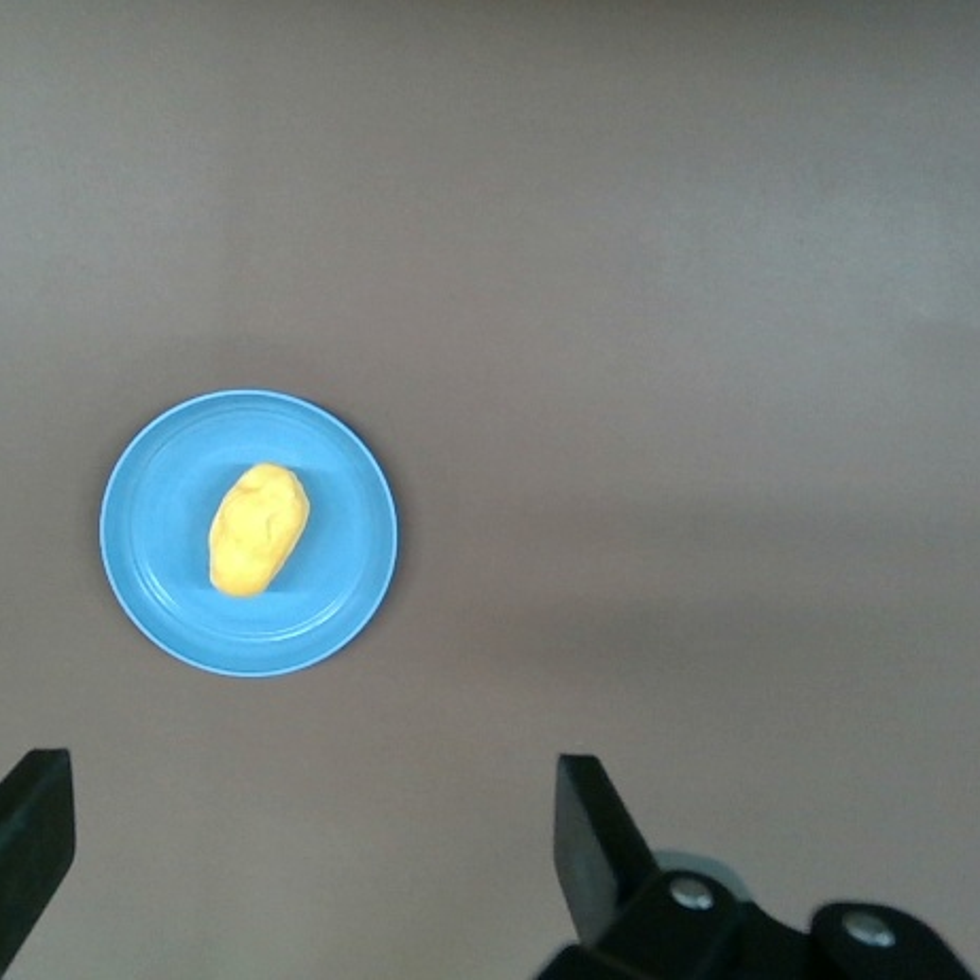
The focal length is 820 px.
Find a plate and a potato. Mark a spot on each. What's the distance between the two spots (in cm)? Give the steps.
Plate: pixel (175, 471), depth ≈ 56.2 cm
Potato: pixel (266, 512), depth ≈ 51.2 cm
Difference across the image ≈ 7.4 cm
Depth difference = 56.2 − 51.2 = 5.0 cm
Straight-line distance = √(difference across the image² + depth difference²) = √(7.4² + 5.0²) = 8.9 cm
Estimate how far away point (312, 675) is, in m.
0.595
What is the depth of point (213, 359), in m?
0.556
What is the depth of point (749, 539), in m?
0.584
